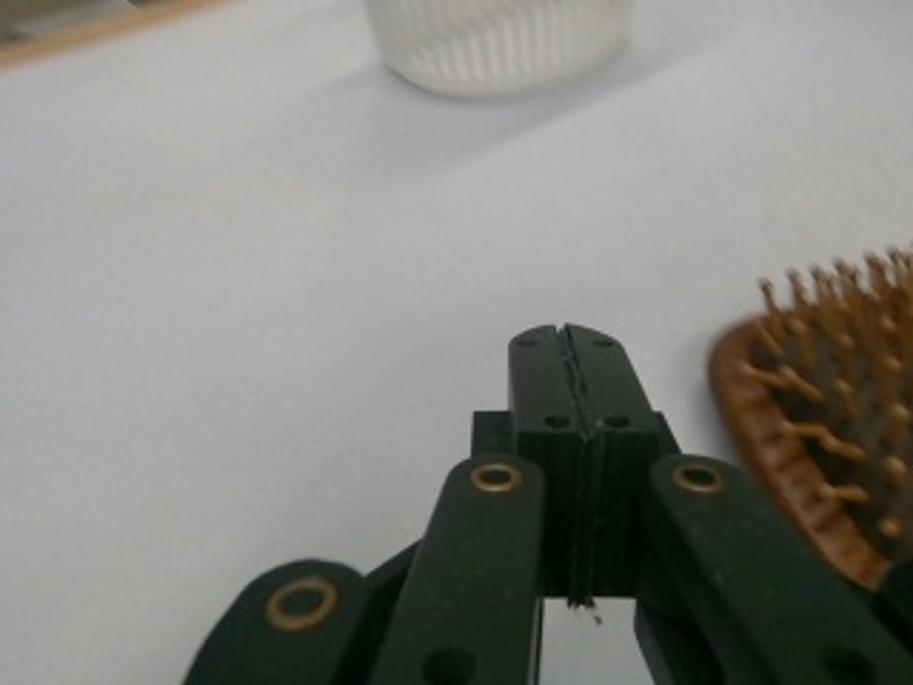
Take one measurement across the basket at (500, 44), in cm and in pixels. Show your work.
Physical size ~ 11.0 cm
Edges: (380, 49), (617, 49)
Size in pixels = 617 - 380 = 237 px
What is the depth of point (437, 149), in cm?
25.0
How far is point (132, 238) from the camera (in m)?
0.227
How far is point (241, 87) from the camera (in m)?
0.292
